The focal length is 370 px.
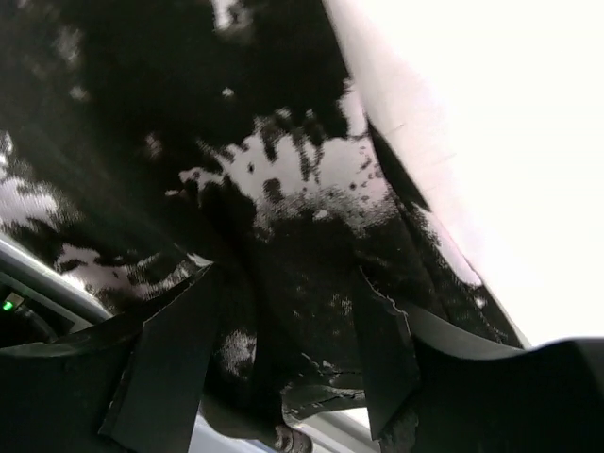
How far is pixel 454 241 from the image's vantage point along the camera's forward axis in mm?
129

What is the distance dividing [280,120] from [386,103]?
0.031 metres

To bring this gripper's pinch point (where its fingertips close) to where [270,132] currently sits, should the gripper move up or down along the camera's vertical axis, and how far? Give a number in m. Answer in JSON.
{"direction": "up", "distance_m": 0.047}

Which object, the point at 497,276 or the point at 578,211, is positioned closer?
the point at 578,211

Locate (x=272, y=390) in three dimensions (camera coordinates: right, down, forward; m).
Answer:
(-0.015, 0.081, 0.189)

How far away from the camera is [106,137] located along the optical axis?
0.127 m

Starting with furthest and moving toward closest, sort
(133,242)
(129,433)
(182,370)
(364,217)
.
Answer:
(133,242)
(364,217)
(182,370)
(129,433)

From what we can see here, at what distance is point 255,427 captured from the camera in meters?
0.189

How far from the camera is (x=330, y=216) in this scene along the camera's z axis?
12.8cm

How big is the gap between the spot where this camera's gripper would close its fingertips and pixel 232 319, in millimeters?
37

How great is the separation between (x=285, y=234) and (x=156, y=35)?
0.241 ft

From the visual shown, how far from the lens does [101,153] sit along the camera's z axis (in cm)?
13.1

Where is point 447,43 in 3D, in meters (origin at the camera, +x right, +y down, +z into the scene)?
(0.036, -0.047, 0.092)

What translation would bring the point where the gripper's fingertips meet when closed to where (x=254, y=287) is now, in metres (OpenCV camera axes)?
(-0.014, 0.006, 0.005)

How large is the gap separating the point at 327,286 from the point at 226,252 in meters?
0.042

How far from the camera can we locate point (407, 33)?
0.092 metres

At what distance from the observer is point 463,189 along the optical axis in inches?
4.57

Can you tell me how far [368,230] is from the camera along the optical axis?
5.03 inches

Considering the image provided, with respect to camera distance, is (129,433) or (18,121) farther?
(18,121)

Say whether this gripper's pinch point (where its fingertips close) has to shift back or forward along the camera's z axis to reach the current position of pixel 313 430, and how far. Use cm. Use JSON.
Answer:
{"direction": "forward", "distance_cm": 10.4}

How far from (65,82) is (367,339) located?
128 millimetres

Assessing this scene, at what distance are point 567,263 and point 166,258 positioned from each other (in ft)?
0.493

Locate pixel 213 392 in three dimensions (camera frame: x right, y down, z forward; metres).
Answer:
(-0.044, 0.079, 0.181)

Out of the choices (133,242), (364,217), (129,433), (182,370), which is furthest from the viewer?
(133,242)

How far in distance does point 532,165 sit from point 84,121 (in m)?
0.144

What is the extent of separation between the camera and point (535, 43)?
8.8cm

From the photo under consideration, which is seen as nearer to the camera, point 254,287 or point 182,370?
point 182,370
